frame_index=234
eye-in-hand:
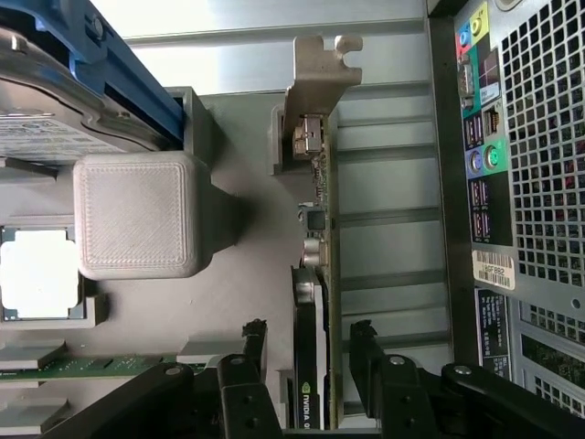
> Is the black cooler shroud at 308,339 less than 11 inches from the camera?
Yep
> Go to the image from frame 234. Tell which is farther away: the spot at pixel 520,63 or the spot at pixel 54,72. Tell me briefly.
The spot at pixel 520,63 lies farther out.
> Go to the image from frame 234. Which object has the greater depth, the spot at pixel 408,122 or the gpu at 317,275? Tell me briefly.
The spot at pixel 408,122 is further away.
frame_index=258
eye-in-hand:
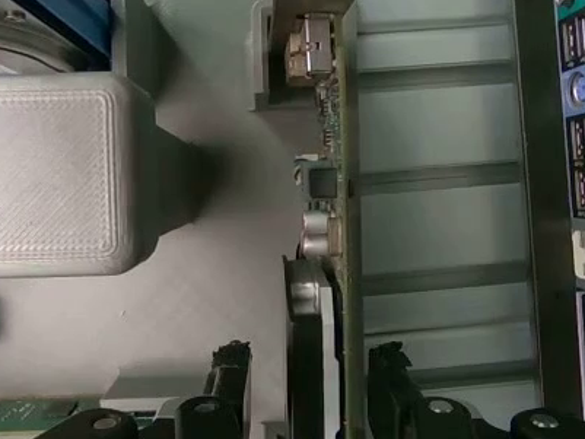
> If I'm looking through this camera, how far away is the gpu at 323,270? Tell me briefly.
Depth: 6.1 inches.
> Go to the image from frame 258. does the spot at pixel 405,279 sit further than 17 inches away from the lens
Nope
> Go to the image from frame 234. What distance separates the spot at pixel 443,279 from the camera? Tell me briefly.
8.9 inches or so.
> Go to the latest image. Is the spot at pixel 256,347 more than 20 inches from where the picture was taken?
Nope
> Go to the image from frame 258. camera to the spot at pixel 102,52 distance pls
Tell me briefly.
The depth is 6.8 inches.
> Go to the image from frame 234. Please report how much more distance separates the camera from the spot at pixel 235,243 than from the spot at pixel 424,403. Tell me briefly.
5.4 inches behind.
